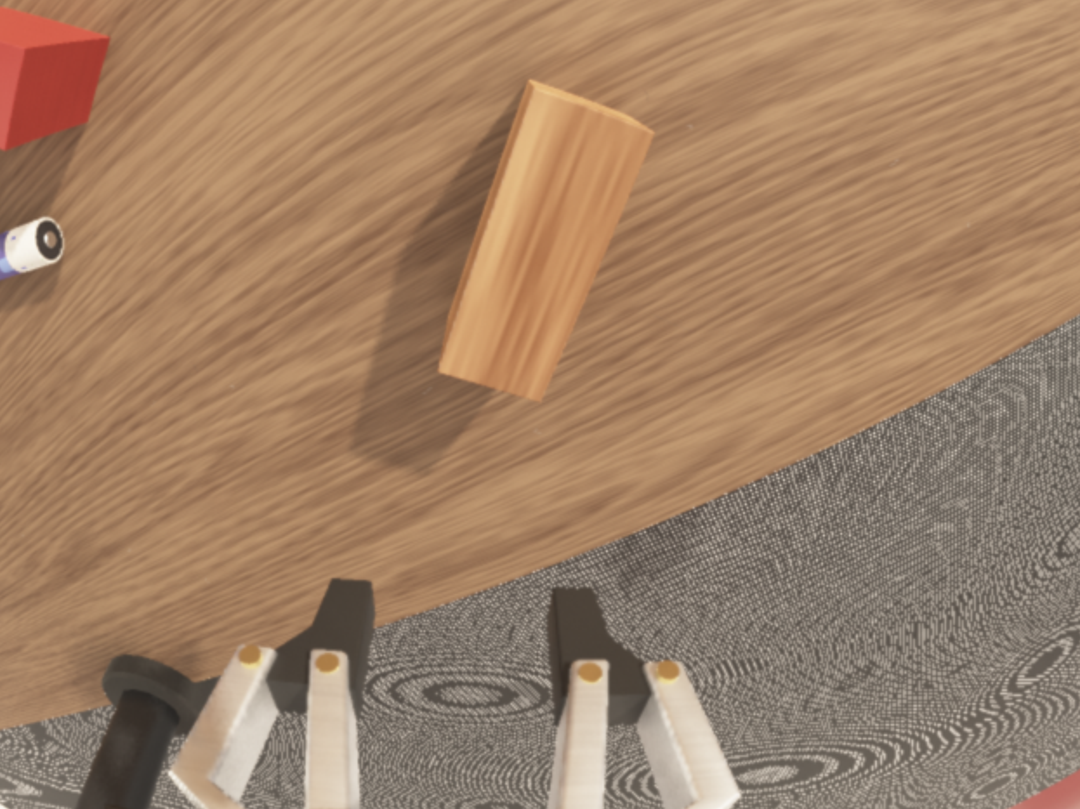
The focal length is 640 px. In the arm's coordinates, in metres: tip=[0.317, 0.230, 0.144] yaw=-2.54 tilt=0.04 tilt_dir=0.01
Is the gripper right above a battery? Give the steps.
Battery: at (4, 256)
Going straight down, the gripper lands at: (480, 370)
Gap right in the image: about -0.213 m
Gap up in the image: about 0.037 m
Image right, in the arm's axes = (cos(yaw), sin(yaw)) = (cos(-2.54), sin(-2.54)) = (-0.824, -0.566)
Image up, in the arm's axes = (-sin(yaw), cos(yaw)) = (0.566, -0.824)
Move = gap right * image right + gap up * image up = -0.213 * (-0.824, -0.566) + 0.037 * (0.566, -0.824) = (0.196, 0.090) m
New position = tip + move = (0.317, 0.230) + (0.196, 0.090) = (0.513, 0.320) m
Distance to move = sqrt(0.196^2 + 0.090^2) = 0.216 m
Lined up (within 0.02 m)? 0.216 >= 0.02, so no
